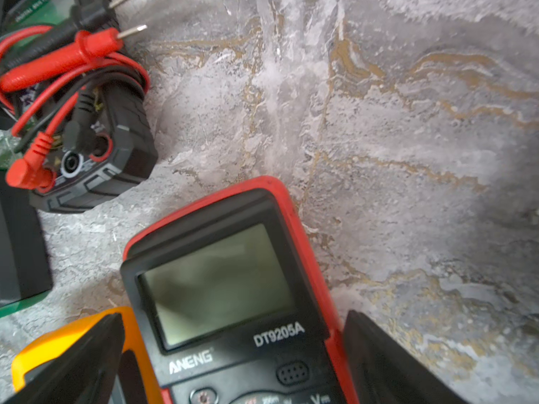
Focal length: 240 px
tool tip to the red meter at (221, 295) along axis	1.1 cm
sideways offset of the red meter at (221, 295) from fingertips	left by 0.7 cm
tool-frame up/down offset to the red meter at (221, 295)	up by 0.5 cm
